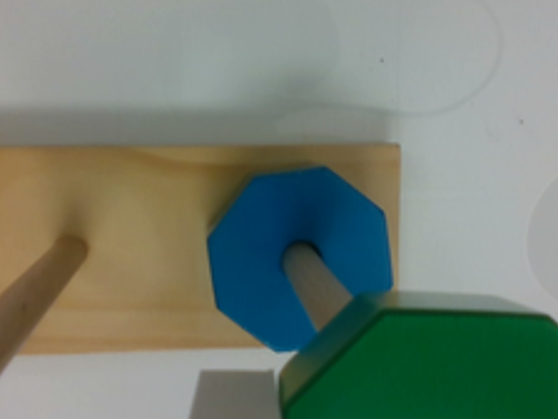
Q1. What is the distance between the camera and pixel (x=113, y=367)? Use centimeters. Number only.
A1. 33.6

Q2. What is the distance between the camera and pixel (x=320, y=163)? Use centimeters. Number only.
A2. 31.7

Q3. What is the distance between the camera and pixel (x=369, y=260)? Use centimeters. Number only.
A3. 29.6

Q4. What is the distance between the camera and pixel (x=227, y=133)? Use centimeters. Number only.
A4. 32.8

